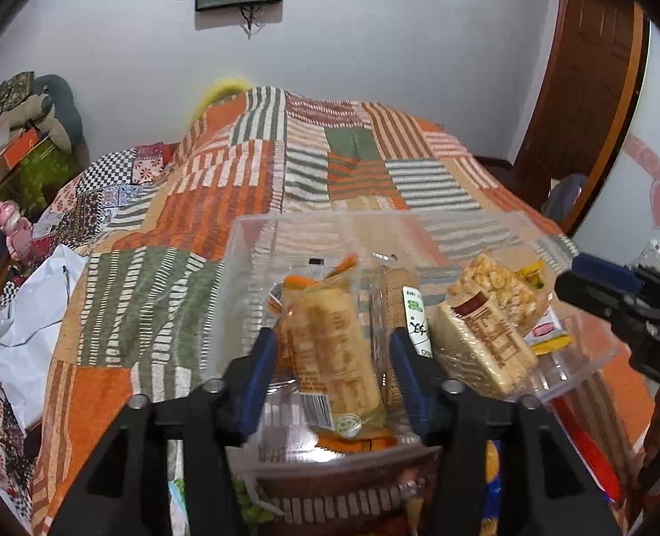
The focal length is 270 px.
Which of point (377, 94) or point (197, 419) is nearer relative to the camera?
point (197, 419)

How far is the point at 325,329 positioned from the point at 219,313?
2.11 inches

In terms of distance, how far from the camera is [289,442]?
139 mm

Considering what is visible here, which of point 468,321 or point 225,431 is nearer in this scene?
point 225,431

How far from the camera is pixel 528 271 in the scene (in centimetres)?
17.5

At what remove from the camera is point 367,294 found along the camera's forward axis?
0.20 metres

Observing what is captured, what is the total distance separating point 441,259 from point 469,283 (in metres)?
0.11

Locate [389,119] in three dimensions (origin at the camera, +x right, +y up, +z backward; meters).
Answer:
(0.137, 0.349, -0.560)

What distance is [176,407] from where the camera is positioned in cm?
6.8

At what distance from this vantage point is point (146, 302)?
189mm

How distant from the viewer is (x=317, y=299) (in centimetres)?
13.2

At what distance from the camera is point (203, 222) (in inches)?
12.53

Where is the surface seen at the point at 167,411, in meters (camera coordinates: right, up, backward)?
(-0.051, -0.045, -0.066)

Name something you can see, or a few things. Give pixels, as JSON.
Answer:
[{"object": "clear bin", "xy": [245, 262]}]

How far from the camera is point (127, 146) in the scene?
1053mm

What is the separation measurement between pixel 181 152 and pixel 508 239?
26.41 inches

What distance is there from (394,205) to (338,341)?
31.4cm

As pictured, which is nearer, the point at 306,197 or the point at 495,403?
the point at 495,403
